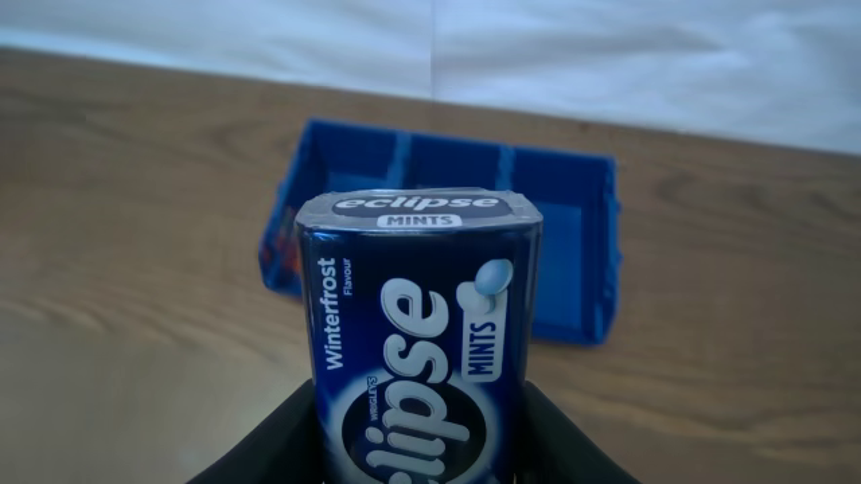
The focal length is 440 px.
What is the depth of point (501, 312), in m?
0.069
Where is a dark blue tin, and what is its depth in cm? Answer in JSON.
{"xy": [420, 338], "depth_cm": 7.0}
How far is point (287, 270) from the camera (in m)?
0.401
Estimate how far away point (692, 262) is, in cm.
45.0
